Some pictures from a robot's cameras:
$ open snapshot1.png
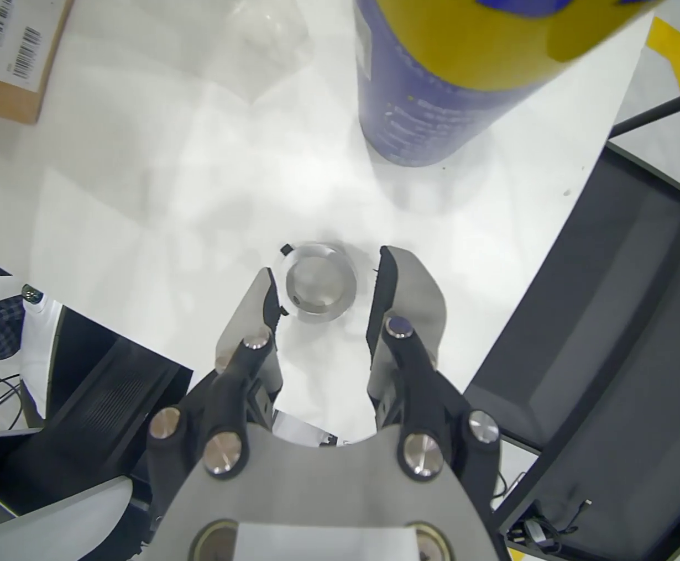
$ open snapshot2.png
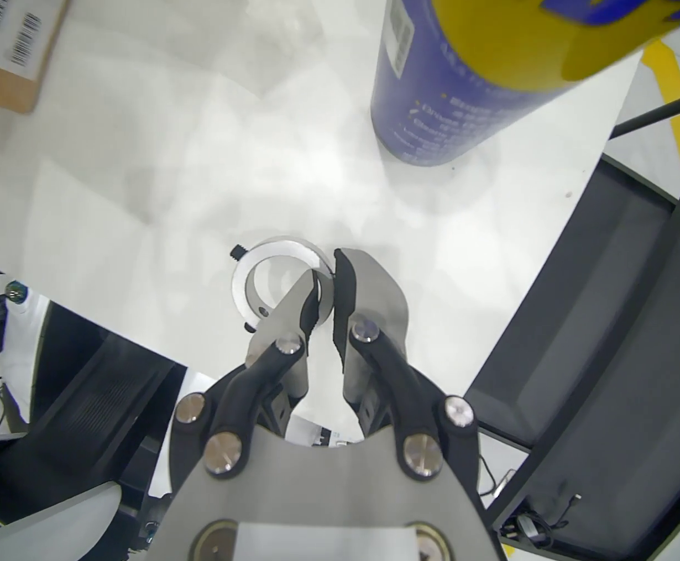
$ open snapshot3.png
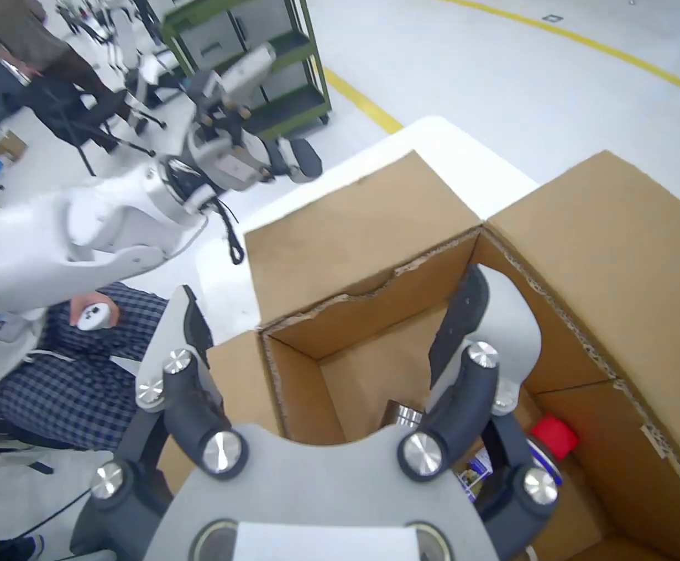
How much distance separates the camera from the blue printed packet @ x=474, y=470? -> ~27 centimeters.
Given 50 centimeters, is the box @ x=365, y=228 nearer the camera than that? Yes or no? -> Yes.
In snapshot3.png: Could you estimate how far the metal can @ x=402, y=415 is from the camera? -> ~28 centimeters.
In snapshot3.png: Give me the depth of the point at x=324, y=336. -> ~30 centimeters.
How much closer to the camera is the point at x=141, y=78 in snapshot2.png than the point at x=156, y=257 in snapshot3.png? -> 14 centimeters.
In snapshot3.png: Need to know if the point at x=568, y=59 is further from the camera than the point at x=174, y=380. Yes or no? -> Yes.
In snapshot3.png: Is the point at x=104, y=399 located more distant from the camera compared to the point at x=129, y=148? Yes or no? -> No.
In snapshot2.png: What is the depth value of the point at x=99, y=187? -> ~17 centimeters.
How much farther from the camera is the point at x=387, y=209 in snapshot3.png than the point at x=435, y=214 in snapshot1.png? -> 12 centimeters.
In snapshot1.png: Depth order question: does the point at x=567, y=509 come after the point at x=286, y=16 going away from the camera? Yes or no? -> Yes.
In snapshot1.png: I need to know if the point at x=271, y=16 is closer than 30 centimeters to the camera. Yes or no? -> Yes.
